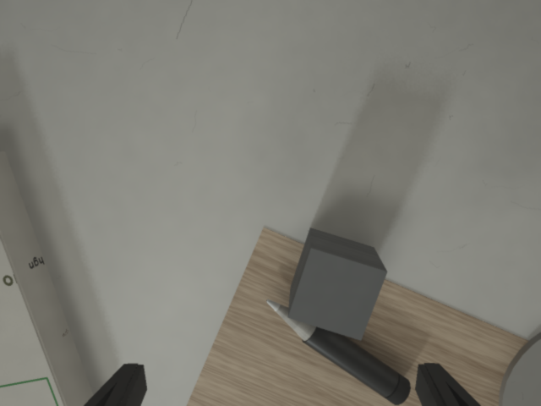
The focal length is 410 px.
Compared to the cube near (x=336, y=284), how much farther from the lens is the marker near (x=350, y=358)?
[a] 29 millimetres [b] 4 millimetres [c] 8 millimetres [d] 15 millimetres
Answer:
a
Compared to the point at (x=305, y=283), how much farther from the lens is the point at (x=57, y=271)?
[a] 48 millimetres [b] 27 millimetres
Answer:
a
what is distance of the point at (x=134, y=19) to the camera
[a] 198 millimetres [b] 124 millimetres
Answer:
a
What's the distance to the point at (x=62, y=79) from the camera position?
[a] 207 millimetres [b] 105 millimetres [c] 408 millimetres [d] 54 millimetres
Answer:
a
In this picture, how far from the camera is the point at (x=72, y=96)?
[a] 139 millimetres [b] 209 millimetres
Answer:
b
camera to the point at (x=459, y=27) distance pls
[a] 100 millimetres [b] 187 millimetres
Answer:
b
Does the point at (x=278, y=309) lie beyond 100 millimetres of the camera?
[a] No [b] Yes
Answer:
b
